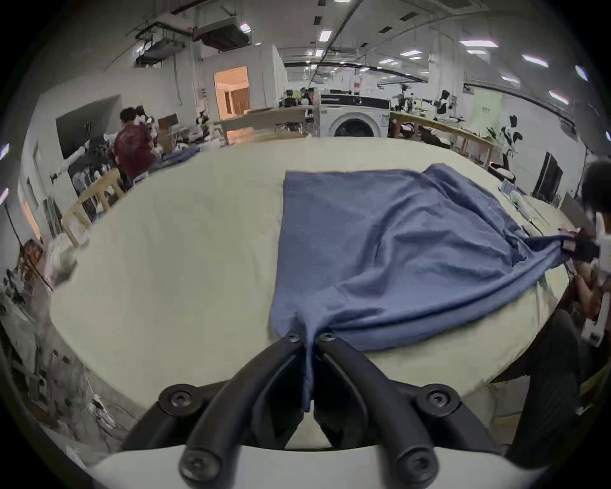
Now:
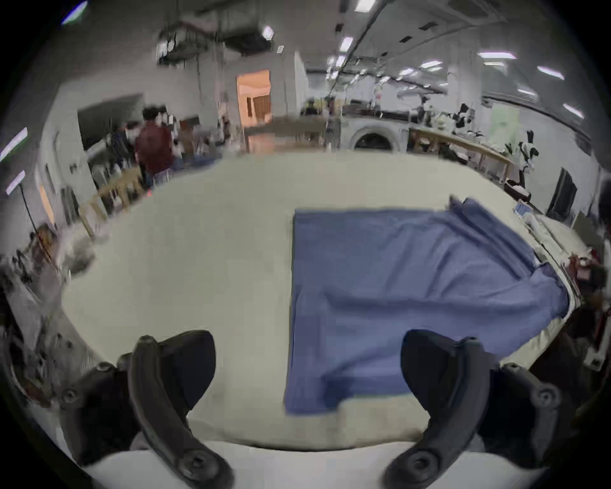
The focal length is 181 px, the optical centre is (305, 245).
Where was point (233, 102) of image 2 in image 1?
[211, 98]
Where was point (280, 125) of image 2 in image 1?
[259, 115]
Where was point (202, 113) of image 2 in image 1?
[180, 111]
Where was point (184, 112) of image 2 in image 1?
[161, 112]
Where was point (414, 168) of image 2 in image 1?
[397, 151]
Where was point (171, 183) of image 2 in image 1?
[152, 177]
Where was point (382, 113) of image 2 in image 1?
[361, 99]
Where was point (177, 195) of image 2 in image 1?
[155, 191]
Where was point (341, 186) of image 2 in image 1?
[322, 168]
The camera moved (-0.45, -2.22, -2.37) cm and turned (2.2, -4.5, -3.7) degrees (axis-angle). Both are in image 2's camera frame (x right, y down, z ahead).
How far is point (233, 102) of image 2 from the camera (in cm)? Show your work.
In image 1: (211, 98)
Lens distortion: too large to triangulate
Depth by eye ≈ 448.4 cm
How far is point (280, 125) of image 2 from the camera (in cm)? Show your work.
In image 1: (259, 115)
Lens distortion: too large to triangulate
Depth by eye ≈ 126.6 cm
